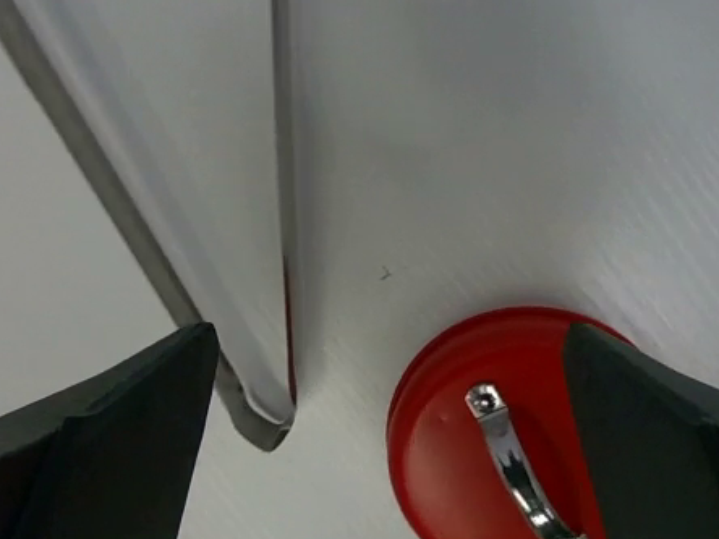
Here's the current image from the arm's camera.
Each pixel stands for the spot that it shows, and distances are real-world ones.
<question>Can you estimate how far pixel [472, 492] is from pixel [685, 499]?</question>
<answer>14.9cm</answer>
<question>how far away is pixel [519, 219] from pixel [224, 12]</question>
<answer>12.9cm</answer>
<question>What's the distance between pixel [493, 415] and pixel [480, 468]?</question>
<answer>2.2cm</answer>
